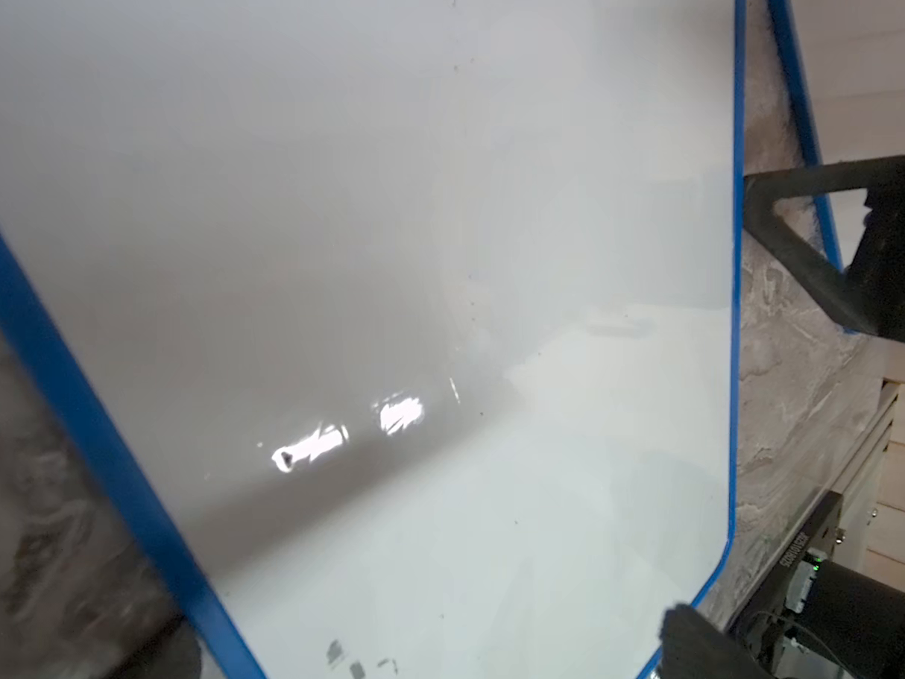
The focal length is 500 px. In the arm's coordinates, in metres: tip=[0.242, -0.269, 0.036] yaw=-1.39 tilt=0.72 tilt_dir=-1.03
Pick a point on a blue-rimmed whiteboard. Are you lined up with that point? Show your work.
Blue-rimmed whiteboard: pixel (316, 156)
Where the gripper would land if it went straight down: (368, 568)
Offset right in the picture ≈ -0.009 m
Offset up in the picture ≈ 0.081 m
Picture right, in the arm's axes = (cos(yaw), sin(yaw)) = (cos(-1.39), sin(-1.39)) = (0.180, -0.984)
Picture up, in the arm's axes = (-sin(yaw), cos(yaw)) = (0.984, 0.180)
Move = offset right · picture right + offset up · picture up = -0.009 · (0.180, -0.984) + 0.081 · (0.984, 0.180) = (0.078, 0.023) m
New position = tip + move = (0.242, -0.269) + (0.078, 0.023) = (0.320, -0.246) m
Length of the move = √(0.078² + 0.023²) = 0.081 m
Lined up (within 0.02 m)? 0.081 ≥ 0.02, so no
